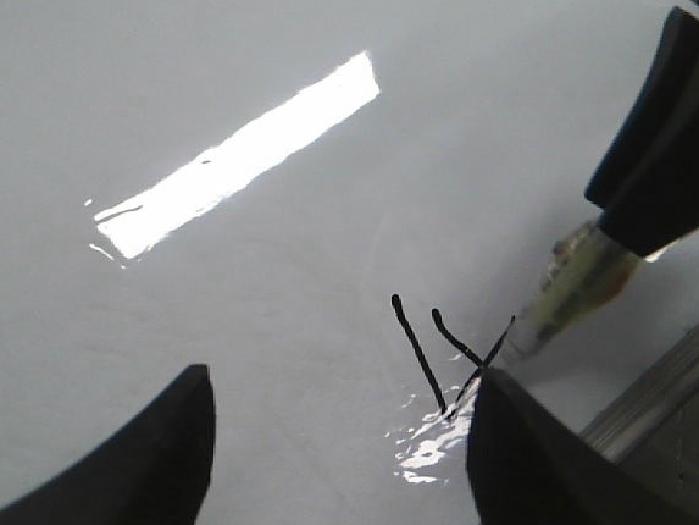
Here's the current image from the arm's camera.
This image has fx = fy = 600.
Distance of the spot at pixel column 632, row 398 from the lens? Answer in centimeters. Close to 27.5 centimeters.
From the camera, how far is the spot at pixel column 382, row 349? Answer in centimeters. 26.6 centimeters, roughly.
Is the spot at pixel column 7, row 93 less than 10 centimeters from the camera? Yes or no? no
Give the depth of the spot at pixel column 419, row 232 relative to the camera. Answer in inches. 11.2 inches, roughly.
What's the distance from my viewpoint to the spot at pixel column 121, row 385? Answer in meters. The depth is 0.244 meters.
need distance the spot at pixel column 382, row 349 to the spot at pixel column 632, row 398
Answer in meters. 0.115 meters
